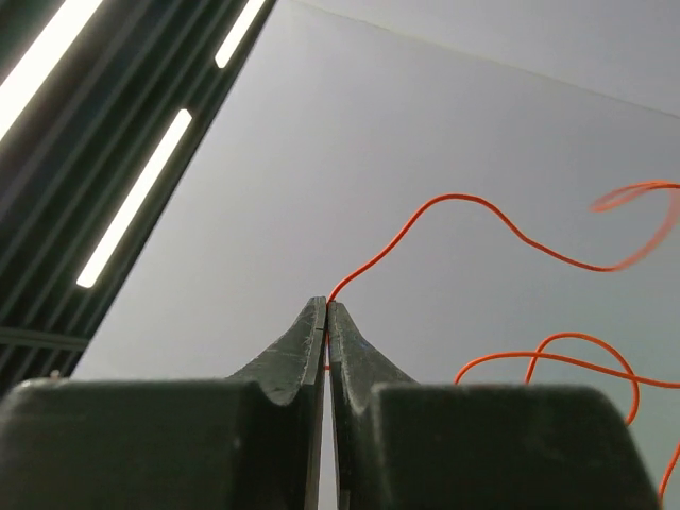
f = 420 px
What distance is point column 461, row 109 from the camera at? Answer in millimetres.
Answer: around 793 mm
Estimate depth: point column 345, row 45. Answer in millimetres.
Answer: around 855 mm
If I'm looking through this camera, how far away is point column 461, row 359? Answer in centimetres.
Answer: around 67.2 cm
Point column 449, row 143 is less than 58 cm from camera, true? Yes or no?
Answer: no
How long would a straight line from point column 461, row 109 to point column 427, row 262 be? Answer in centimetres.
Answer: around 31.2 cm
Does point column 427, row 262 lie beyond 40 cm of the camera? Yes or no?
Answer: yes
